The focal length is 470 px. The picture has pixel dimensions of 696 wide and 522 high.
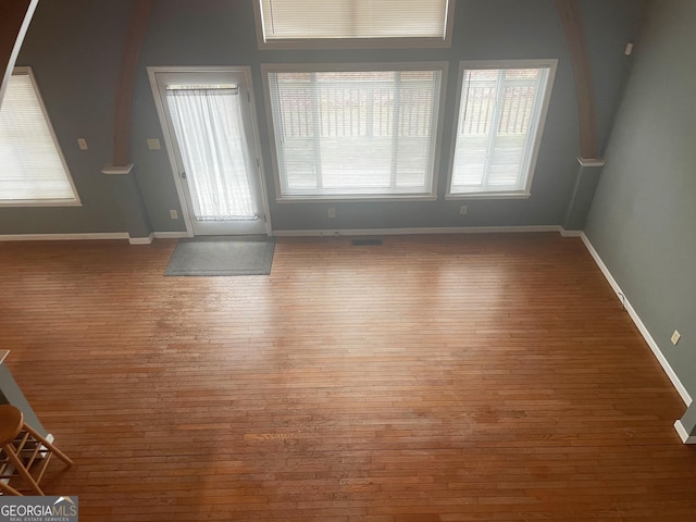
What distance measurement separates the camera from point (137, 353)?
440 centimetres

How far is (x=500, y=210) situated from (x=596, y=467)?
3.26 m

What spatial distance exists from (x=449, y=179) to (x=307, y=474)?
3.71 metres

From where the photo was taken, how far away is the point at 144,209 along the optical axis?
5820 millimetres

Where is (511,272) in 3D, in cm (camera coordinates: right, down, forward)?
(187, 13, 535)

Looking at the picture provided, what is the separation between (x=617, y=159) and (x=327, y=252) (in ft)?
11.1

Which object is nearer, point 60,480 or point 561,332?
point 60,480

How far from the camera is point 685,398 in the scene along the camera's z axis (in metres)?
3.86

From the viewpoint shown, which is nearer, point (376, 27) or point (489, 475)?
point (489, 475)

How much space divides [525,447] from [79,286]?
483 cm

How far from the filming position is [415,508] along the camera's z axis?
3.19 meters

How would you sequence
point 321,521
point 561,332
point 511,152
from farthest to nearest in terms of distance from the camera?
point 511,152
point 561,332
point 321,521

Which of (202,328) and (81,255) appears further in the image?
(81,255)

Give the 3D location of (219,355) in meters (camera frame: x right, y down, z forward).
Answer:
(-1.21, 0.88, 4.38)

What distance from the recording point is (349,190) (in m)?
5.76

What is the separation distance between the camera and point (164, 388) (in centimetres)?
406

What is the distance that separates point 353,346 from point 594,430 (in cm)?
209

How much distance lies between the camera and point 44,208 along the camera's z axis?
579 centimetres

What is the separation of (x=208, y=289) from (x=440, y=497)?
3222mm

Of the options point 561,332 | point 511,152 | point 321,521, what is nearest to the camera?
point 321,521

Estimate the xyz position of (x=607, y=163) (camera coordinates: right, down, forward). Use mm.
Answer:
(2941, -1104, 5301)

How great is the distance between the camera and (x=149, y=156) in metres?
5.46

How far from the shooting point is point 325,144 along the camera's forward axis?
5.39 meters
